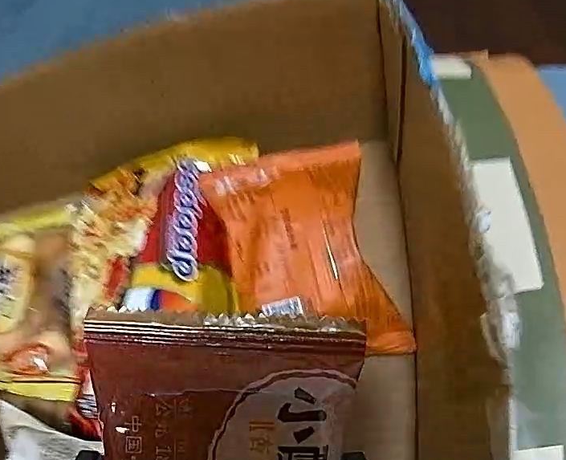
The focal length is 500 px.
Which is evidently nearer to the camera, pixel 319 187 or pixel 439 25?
pixel 319 187

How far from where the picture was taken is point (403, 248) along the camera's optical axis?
24.5 cm

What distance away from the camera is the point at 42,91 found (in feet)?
0.728

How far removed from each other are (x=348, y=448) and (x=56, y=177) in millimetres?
228

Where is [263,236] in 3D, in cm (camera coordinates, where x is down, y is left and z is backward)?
(0.3, 0.9, -22.1)

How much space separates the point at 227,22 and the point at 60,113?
103 mm

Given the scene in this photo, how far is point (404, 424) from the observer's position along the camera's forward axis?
0.209m

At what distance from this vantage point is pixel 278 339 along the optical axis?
100 mm

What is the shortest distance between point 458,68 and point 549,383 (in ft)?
0.651

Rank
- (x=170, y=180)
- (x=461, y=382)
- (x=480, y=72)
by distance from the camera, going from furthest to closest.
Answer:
(x=480, y=72) > (x=170, y=180) > (x=461, y=382)

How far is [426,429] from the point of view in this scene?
0.190m

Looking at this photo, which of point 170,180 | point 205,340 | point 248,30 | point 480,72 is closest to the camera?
point 205,340

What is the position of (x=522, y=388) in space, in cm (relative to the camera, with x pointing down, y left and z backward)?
(6.7, -11.3, -20.2)

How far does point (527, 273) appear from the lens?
0.223m

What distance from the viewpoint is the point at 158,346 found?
0.322ft

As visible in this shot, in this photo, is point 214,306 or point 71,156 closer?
point 214,306

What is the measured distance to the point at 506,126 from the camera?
265 mm

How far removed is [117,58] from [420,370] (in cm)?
19.5

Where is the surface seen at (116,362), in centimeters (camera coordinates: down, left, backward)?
(2.7, 3.5, -9.8)

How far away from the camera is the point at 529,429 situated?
193mm

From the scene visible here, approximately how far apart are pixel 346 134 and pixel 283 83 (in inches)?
2.02

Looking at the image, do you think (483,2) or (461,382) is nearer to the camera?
(461,382)

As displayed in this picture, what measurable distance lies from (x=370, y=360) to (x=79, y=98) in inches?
7.50
